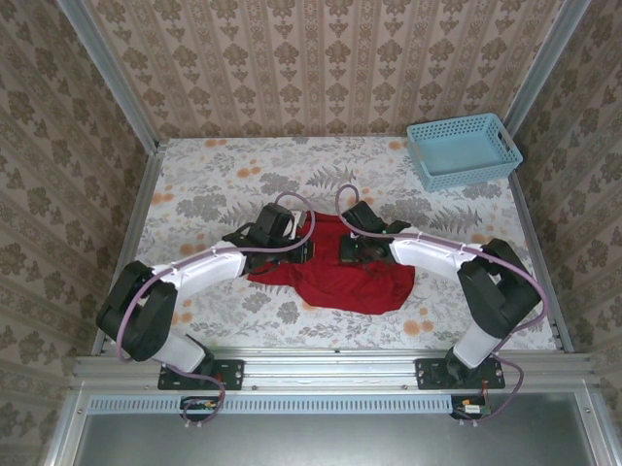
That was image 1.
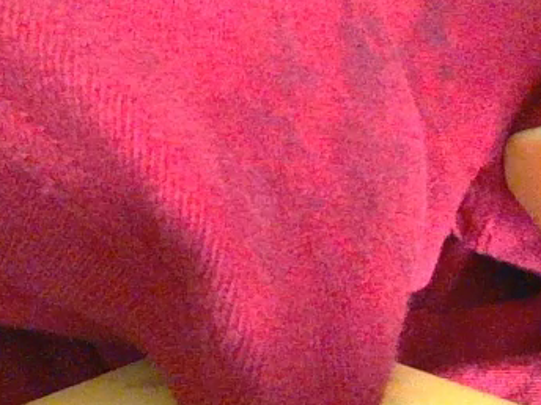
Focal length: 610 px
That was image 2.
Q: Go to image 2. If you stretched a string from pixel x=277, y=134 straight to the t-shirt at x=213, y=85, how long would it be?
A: 1.1 cm
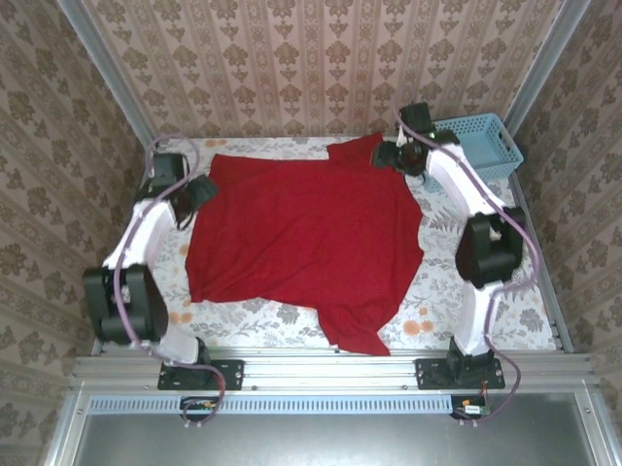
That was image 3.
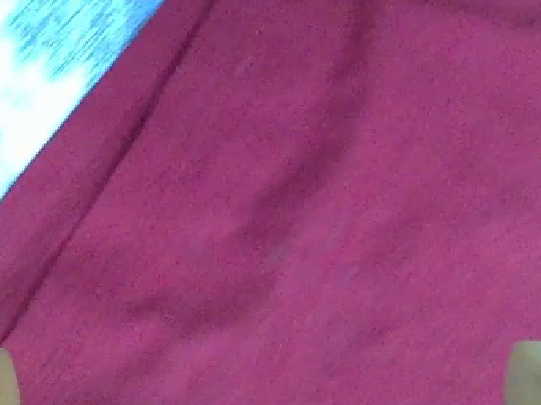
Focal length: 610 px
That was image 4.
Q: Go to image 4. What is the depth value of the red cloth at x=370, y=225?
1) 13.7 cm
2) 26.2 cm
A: 2
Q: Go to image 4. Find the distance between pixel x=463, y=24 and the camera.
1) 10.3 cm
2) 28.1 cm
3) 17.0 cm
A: 2
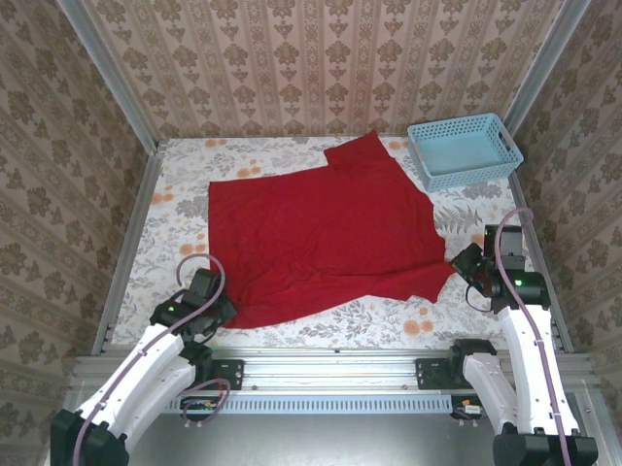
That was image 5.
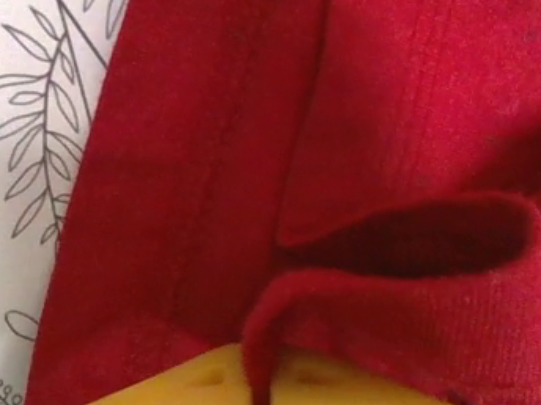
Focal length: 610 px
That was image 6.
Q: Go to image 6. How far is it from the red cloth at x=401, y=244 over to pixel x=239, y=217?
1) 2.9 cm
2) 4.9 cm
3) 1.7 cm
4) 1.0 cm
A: 1
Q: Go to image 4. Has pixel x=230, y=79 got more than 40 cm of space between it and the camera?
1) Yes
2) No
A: 2
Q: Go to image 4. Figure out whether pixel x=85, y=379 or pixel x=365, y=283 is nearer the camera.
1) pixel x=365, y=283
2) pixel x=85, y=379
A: 2
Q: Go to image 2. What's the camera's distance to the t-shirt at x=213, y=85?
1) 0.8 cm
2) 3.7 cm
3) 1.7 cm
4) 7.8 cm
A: 4
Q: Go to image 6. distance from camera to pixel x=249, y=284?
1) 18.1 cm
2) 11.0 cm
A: 2
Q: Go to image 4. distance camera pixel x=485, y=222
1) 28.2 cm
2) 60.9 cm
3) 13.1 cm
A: 1
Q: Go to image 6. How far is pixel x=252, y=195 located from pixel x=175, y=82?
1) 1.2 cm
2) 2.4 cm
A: 2
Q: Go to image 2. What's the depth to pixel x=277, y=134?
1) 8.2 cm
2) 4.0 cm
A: 1
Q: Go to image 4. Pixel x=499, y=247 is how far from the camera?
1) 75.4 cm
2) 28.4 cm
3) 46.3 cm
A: 2
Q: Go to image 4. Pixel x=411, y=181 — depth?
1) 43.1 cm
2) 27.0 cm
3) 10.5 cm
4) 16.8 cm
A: 2
